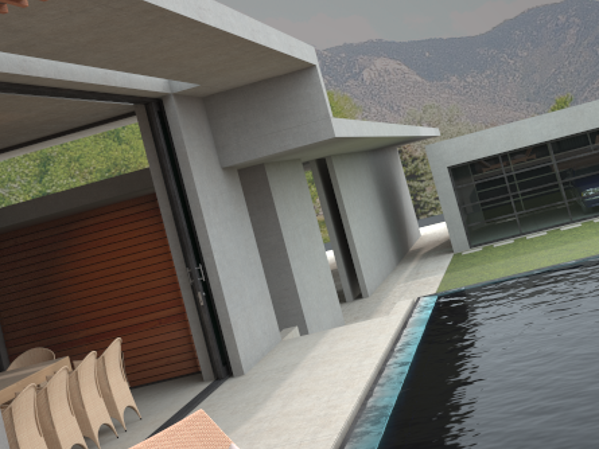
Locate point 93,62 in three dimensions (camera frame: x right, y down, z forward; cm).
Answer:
(-167, -132, 953)

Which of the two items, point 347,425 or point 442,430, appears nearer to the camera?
point 442,430

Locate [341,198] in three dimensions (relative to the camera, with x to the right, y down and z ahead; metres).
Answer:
(0.85, -0.55, 24.51)

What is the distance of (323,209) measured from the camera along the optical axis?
80.7 feet

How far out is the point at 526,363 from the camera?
10.1 m

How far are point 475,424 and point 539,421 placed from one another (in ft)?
1.72

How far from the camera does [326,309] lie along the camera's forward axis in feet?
64.0

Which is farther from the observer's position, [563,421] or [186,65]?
[186,65]

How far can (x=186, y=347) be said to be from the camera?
18.3 meters

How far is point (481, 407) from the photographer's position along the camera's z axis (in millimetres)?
8864

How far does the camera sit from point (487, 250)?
28.5 m

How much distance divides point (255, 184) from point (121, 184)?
299 centimetres

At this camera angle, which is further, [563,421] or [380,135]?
[380,135]

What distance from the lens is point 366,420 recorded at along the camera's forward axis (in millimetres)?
9462

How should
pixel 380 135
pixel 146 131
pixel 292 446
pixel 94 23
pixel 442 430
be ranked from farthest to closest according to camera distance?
pixel 380 135 > pixel 146 131 > pixel 292 446 > pixel 442 430 > pixel 94 23

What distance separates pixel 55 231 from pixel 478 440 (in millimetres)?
11742

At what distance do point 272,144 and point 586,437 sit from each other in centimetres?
799

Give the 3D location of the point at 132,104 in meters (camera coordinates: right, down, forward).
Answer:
(-1.88, -1.36, 13.30)

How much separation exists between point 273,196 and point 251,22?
6846mm

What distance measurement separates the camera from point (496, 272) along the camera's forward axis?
76.2 ft

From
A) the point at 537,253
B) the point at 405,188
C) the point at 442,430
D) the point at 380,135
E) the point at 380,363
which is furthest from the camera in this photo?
the point at 405,188

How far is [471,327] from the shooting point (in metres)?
12.8

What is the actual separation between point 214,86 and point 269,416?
4.72 metres
